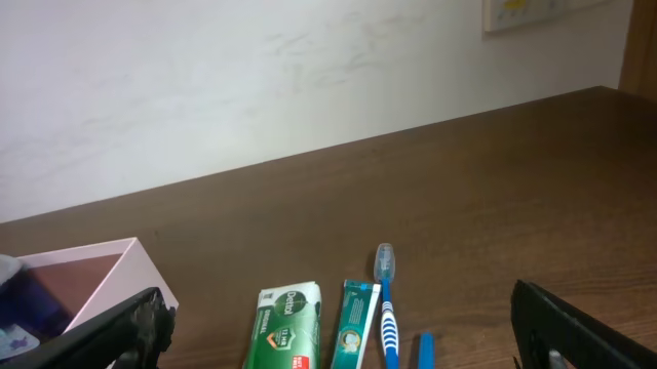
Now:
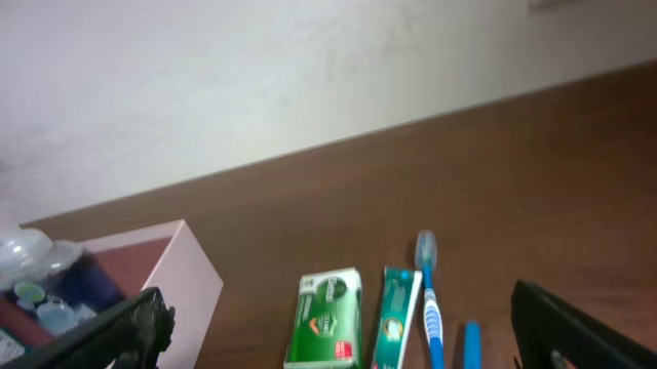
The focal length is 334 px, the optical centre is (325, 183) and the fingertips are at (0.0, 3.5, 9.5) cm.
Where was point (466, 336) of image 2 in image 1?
[421, 346]
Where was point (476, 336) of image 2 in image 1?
[430, 346]
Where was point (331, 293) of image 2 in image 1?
[290, 307]
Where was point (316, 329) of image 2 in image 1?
[273, 343]
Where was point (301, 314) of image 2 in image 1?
[258, 328]
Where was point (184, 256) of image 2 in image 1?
[134, 274]
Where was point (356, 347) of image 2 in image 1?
[314, 361]
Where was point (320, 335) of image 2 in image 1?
[278, 350]
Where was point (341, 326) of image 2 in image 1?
[299, 340]
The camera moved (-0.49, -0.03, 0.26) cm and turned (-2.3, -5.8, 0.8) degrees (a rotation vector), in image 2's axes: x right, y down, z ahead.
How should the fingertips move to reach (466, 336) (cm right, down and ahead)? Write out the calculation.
Same point in image 1: (421, 346)
Lens distortion: small
With the camera's turn undone = (421, 346) rotated by (2.3, 5.8, -0.8) degrees = (459, 333)
Disparity in x = 459 - 466 = -7 px, too small to triangulate
Estimated depth ≈ 23.8 cm
Right of the camera ≈ 10.1 cm
Down from the camera ≈ 11.1 cm
From the fingertips = (right, down, depth) - fingertips = (10.1, 11.1, 23.8) - (0.0, 3.5, 9.5) = (10.1, 7.6, 14.3) cm
Between the fingers? no
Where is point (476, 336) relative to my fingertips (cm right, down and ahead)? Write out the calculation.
Same point in image 1: (430, 346)
Lens distortion: small
With the camera's turn undone = (430, 346) rotated by (2.3, 5.8, -0.8) degrees = (468, 334)
Disparity in x = 468 - 476 = -8 px, too small to triangulate
Estimated depth ≈ 23.5 cm
Right of the camera ≈ 10.8 cm
Down from the camera ≈ 10.9 cm
From the fingertips = (right, down, depth) - fingertips = (10.8, 10.9, 23.5) - (0.0, 3.5, 9.5) = (10.8, 7.4, 14.0) cm
Between the fingers? no
